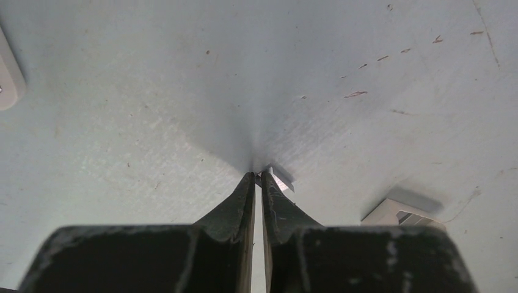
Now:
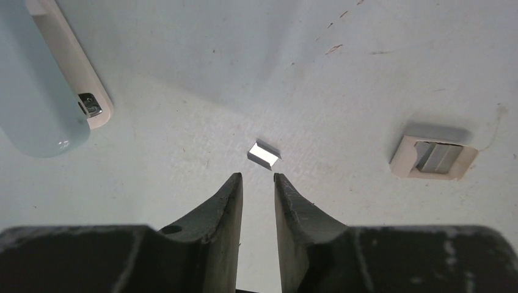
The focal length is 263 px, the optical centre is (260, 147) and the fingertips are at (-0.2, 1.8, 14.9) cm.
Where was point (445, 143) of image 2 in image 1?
[418, 214]
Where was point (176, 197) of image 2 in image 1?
[103, 216]
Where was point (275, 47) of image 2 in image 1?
[289, 72]
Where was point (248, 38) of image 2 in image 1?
[260, 49]
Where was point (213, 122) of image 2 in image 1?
[179, 140]
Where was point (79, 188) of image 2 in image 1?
out of view
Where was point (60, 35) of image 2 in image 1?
out of view
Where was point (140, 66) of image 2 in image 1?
[87, 40]
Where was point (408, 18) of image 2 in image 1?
[443, 84]
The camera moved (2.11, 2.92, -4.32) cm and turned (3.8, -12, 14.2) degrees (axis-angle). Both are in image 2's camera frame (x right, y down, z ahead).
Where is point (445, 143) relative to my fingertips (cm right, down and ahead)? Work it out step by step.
Same point in image 1: (418, 214)
Lens distortion: small
Corrected for the turn = (418, 214) rotated by (-3.8, 12, -14.2) degrees = (526, 190)
Parallax in x = 526 − 445 = 81 px
Pixels from centre = 526 − 260 = 266 px
Depth = (focal length × move right − pixels from centre × move ahead) ÷ parallax = (263 × 2.11 − 266 × (-4.32)) ÷ 81 = (554.93 − (-1149.12)) ÷ 81 = 1704.05 ÷ 81 = 21.0 cm
Right of the camera = (x − centre x) × depth ÷ focal length = (445 − 260) × 21.0 ÷ 263 = 14.8 cm
Down from the camera = (y − centre y) × depth ÷ focal length = (143 − 147) × 21.0 ÷ 263 = -0.3 cm
From the fingertips = (right, down, depth) − fingertips = (14.8, -0.3, 21.0) − (-0.2, 1.8, 14.9) = (15.0, -2.1, 6.1) cm
Between the fingers? no
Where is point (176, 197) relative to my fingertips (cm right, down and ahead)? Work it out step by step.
Same point in image 1: (103, 216)
Lens distortion: small
Corrected for the turn = (103, 216) rotated by (-3.8, 12, -14.2) degrees = (189, 256)
Parallax in y = 256 − 197 = 59 px
Pixels from centre = 256 − 147 = 109 px
Depth = (focal length × move down − pixels from centre × move ahead) ÷ parallax = (263 × 2.92 − 109 × (-4.32)) ÷ 59 = (767.96 − (-470.88)) ÷ 59 = 1238.84 ÷ 59 = 21.0 cm
Right of the camera = (x − centre x) × depth ÷ focal length = (176 − 260) × 21.0 ÷ 263 = -6.7 cm
Down from the camera = (y − centre y) × depth ÷ focal length = (197 − 147) × 21.0 ÷ 263 = 4.0 cm
From the fingertips = (right, down, depth) − fingertips = (-6.7, 4.0, 21.0) − (-0.2, 1.8, 14.9) = (-6.5, 2.2, 6.1) cm
Between the fingers? no
